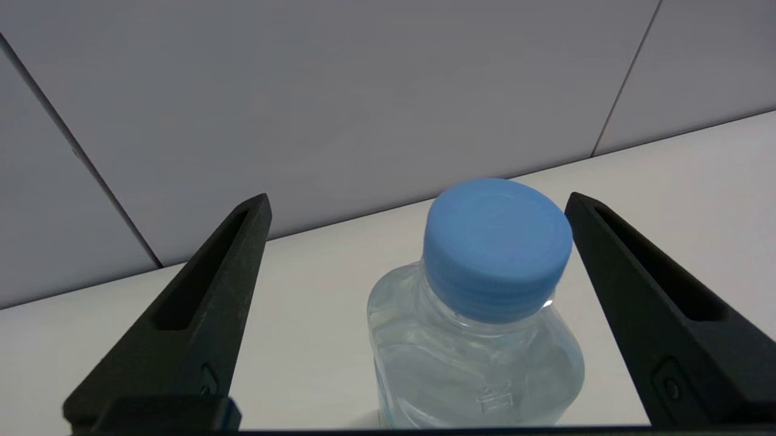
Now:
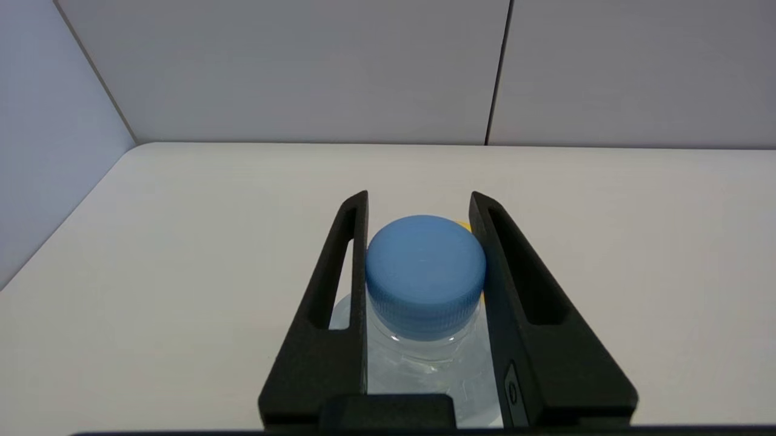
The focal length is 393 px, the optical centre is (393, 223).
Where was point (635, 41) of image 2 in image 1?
[283, 101]
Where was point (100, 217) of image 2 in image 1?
out of view
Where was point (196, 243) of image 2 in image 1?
out of view
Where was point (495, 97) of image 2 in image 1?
[127, 209]
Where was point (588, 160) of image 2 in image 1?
[307, 249]
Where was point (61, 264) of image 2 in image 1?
out of view
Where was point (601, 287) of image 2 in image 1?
out of view
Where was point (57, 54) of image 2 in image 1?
out of view
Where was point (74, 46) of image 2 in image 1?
out of view
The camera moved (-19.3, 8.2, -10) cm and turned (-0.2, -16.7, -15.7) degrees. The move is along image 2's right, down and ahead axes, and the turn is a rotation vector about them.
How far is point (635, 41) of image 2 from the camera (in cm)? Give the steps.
In image 1: (283, 101)
Lens distortion: small
Corrected for the turn = (283, 101) rotated by (0.2, 16.7, 15.7) degrees = (435, 93)
Parallax in x = 435 − 635 = -200 px
Pixels from centre = 435 − 393 = 42 px
Depth = (focal length × move right − pixels from centre × move ahead) ÷ parallax = (393 × (-19.3) − 42 × (-10)) ÷ (-200) = (-7584.9 − (-420)) ÷ (-200) = -7164.9 ÷ (-200) = 35.8 cm
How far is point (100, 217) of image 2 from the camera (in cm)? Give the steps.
In image 1: out of view, so can't triangulate
Estimated depth ≈ 37.4 cm
